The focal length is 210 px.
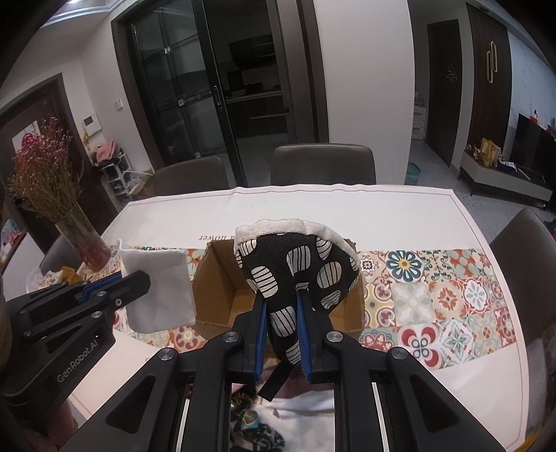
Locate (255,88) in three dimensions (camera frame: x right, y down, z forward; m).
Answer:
(-0.427, -2.549, 2.938)

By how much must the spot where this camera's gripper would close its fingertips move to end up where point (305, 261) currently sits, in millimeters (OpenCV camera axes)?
(12, -25, -14)

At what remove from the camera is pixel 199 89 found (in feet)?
4.15

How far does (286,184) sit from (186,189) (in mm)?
429

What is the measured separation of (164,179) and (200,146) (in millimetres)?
1031

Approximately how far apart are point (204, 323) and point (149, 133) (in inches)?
78.28

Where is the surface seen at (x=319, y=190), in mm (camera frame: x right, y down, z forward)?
(126, -161, 687)

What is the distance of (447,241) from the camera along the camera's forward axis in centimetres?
45.5

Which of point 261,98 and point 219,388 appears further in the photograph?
point 261,98

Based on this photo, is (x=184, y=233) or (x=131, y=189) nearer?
(x=184, y=233)

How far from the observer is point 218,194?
2.538 ft

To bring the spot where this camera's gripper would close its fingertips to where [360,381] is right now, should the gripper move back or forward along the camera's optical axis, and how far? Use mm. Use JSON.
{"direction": "back", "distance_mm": 76}

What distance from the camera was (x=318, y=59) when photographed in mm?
945

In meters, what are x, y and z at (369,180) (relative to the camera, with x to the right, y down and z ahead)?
(0.312, -0.206, 0.690)

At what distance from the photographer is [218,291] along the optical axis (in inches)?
14.52

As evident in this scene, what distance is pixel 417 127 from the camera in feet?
8.69

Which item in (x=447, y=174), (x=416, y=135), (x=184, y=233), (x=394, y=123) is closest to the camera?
(x=184, y=233)

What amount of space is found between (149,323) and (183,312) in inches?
1.31

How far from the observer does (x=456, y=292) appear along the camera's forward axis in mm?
351

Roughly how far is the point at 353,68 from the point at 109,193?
2.41 m

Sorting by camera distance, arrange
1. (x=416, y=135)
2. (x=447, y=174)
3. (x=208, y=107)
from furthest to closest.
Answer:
(x=416, y=135) → (x=447, y=174) → (x=208, y=107)

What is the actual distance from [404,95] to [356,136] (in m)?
0.47

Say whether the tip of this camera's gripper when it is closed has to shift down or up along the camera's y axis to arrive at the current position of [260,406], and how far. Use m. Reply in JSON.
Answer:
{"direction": "down", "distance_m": 0.243}

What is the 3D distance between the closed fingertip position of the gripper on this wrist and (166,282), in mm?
97

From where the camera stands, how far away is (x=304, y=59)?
105.6 centimetres

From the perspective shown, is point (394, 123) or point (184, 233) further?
point (394, 123)

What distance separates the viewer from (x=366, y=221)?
1.826ft
